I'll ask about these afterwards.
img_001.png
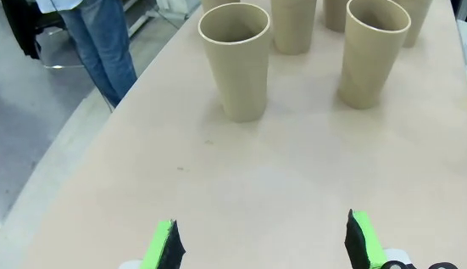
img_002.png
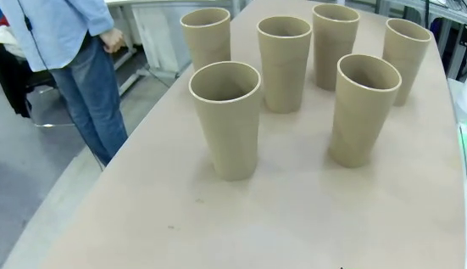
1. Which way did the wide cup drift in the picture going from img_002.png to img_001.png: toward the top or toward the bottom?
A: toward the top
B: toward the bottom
A
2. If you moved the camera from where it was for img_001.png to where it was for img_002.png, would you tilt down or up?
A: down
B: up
B
